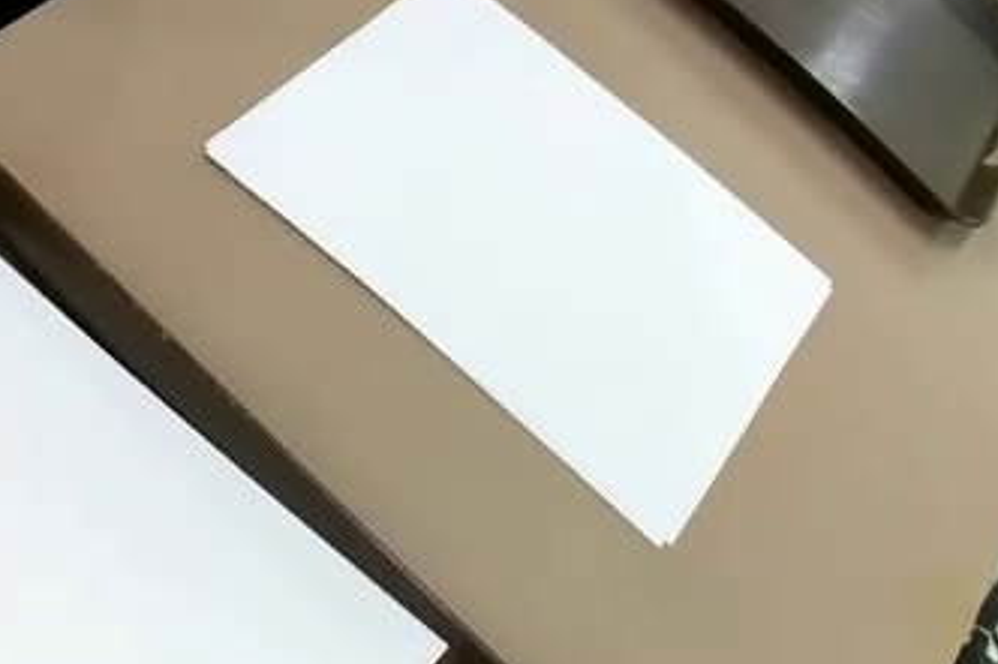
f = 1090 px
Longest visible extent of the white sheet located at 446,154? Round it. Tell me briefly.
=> Around 30 centimeters, longest side.
